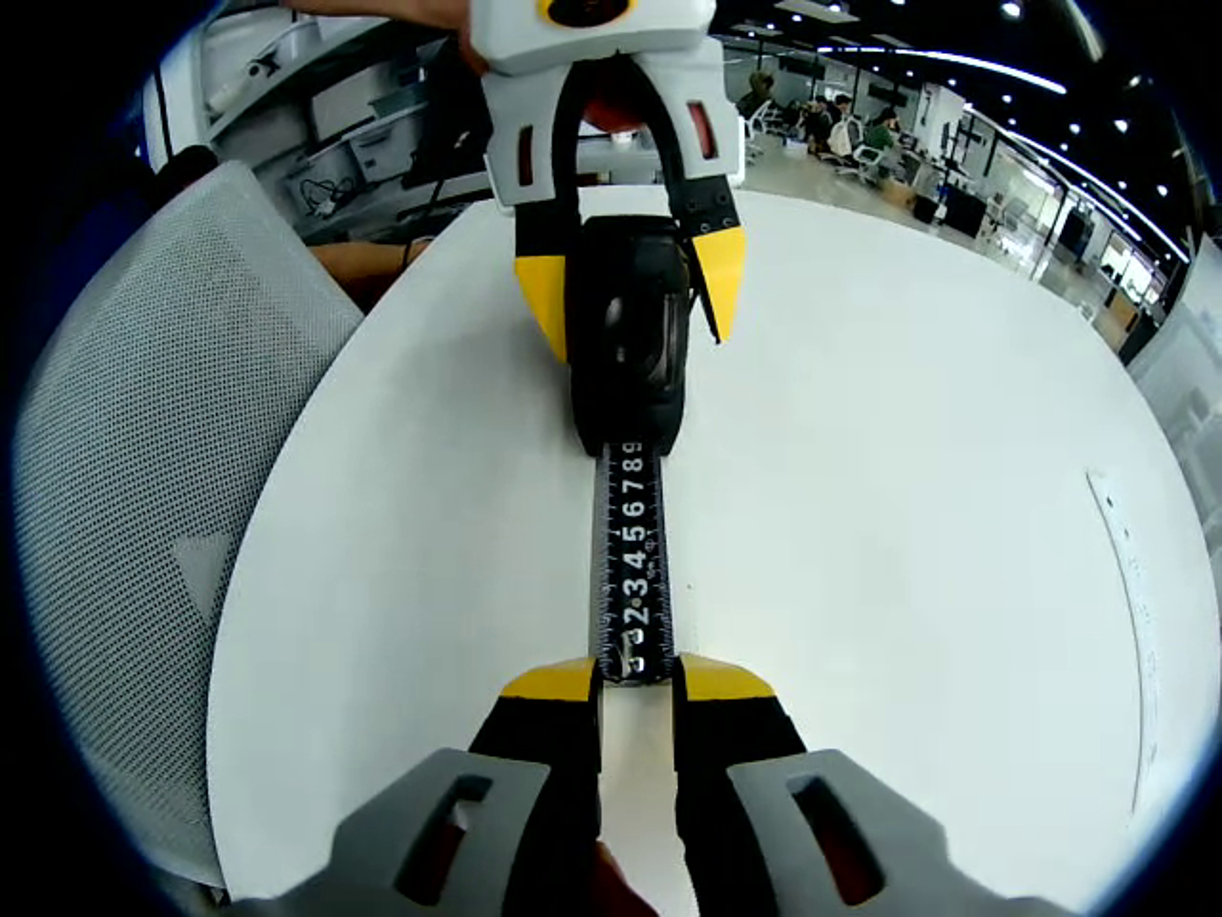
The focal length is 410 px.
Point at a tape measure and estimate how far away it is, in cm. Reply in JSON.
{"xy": [631, 524], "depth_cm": 14.2}
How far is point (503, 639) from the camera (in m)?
0.131
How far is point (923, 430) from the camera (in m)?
0.185
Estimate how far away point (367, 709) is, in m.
0.111
